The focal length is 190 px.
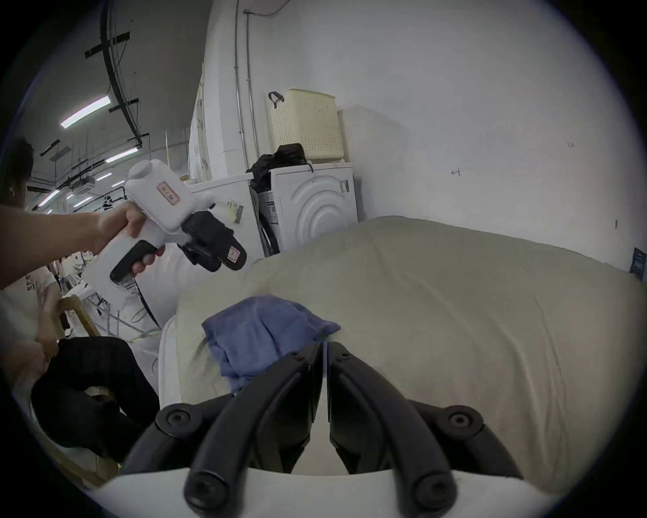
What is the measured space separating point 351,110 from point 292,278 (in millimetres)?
1199

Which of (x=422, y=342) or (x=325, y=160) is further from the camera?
(x=325, y=160)

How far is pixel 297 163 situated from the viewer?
2.831 ft

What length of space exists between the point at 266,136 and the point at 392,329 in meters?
1.85

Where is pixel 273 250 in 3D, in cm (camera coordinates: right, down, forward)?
(-24.5, -4.4, 91.6)

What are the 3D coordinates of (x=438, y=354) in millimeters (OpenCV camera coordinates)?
(163, 136, 219)

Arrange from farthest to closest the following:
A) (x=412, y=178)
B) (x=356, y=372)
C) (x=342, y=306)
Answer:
(x=412, y=178) → (x=342, y=306) → (x=356, y=372)

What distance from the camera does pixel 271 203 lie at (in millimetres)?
816

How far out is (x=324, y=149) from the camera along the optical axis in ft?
3.35

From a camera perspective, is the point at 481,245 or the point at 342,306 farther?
the point at 481,245

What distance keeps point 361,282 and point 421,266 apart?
17.3 cm

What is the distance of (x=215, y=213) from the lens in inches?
25.34

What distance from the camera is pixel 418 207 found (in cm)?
97.3

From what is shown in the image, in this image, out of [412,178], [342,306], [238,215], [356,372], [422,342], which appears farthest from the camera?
[412,178]

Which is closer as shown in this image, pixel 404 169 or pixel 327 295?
pixel 327 295

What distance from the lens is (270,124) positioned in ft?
4.82

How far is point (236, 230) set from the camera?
71.4 centimetres

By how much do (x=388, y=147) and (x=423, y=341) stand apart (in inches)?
42.78

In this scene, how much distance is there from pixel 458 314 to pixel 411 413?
31.8 centimetres

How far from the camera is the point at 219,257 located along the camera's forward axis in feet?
0.74

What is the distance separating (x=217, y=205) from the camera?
0.64 m

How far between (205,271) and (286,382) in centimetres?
74.5

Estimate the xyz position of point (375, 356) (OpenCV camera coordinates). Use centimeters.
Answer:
(7.5, 13.9, 24.6)
